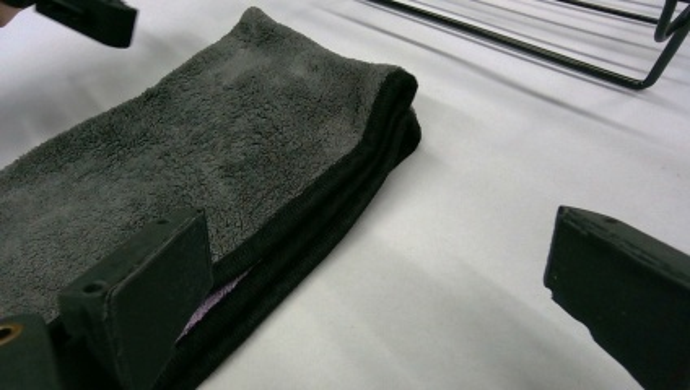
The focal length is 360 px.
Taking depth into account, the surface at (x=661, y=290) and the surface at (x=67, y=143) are 25 cm apart.
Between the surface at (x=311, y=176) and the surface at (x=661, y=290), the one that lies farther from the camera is the surface at (x=311, y=176).
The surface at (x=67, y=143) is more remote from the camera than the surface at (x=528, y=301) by 7 cm.
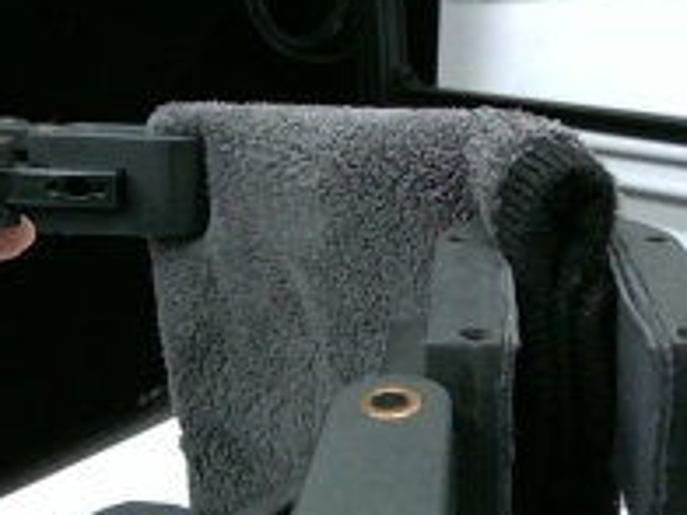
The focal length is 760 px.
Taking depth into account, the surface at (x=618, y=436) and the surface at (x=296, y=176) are 10 cm apart.
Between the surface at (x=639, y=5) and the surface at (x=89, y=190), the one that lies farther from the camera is the surface at (x=639, y=5).
